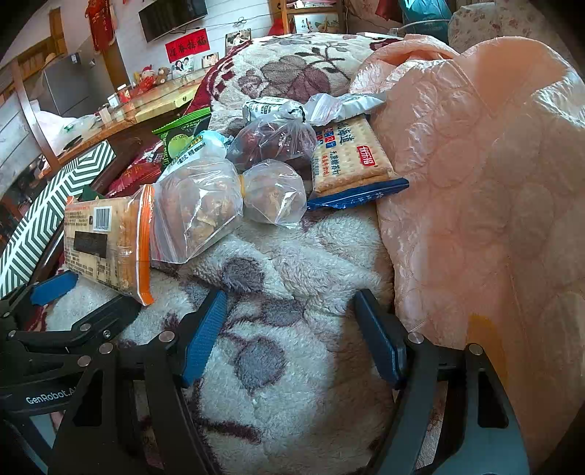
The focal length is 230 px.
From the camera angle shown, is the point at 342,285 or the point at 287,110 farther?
the point at 287,110

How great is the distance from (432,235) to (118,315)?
187 millimetres

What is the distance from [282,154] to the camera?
153 millimetres

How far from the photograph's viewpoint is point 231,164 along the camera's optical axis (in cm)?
12.5

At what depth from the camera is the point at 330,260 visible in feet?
0.411

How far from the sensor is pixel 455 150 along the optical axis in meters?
0.110

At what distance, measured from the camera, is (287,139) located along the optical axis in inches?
5.92

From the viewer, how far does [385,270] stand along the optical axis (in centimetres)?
12.3

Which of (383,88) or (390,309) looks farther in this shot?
(383,88)

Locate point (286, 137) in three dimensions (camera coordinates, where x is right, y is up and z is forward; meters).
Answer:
(-0.002, 0.072, 0.150)

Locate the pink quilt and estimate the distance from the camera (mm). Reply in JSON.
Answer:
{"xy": [476, 163], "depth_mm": 96}

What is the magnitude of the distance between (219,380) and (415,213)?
0.484 feet

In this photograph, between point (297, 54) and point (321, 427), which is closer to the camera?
point (321, 427)

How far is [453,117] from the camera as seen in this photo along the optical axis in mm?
105

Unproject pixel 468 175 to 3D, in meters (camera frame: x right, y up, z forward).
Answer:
(0.111, 0.039, 0.103)

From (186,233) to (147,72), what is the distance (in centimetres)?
263.7

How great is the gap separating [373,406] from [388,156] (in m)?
0.159

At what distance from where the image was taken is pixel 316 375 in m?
0.090
